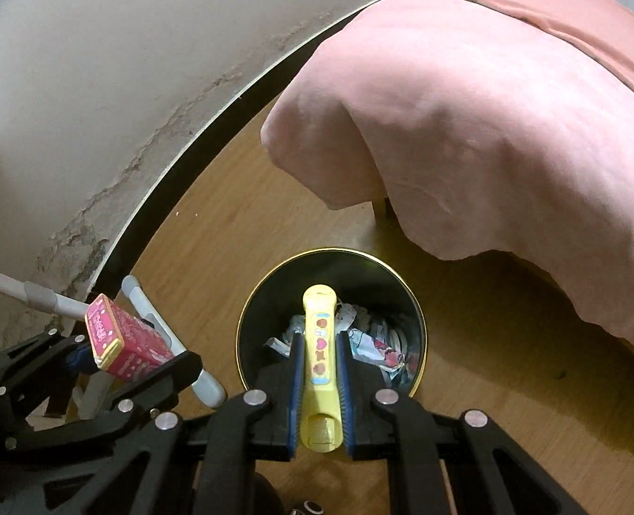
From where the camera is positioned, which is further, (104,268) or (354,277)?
(104,268)

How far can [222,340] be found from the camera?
24.55 inches

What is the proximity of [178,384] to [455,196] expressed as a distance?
259mm

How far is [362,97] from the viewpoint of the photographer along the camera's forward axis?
0.22 meters

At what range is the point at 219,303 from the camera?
0.66 m

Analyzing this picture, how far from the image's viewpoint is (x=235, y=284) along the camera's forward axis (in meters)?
0.67

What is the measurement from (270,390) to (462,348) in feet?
1.71

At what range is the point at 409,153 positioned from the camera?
0.24 metres

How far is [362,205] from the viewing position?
0.66m

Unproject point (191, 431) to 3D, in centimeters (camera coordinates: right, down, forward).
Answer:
(-3.7, 5.0, 6.7)

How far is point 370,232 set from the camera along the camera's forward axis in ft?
2.06

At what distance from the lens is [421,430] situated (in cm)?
6.1

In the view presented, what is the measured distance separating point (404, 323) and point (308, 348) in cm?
33.3

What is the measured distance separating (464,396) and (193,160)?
95.5cm

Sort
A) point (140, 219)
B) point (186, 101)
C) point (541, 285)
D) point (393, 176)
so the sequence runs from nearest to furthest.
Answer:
point (393, 176)
point (541, 285)
point (186, 101)
point (140, 219)

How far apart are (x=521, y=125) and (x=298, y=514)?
2.193 feet

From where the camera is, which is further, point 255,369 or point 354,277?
point 354,277

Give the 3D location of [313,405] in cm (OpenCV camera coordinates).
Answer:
(-0.1, 5.5, 9.8)

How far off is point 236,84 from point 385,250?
70.9 cm

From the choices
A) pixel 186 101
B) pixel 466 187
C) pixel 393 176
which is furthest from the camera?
pixel 186 101

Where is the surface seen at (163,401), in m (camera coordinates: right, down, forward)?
(-0.063, 0.057, 0.094)

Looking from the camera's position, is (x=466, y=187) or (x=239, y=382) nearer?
(x=466, y=187)

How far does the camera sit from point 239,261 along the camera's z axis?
68.7cm
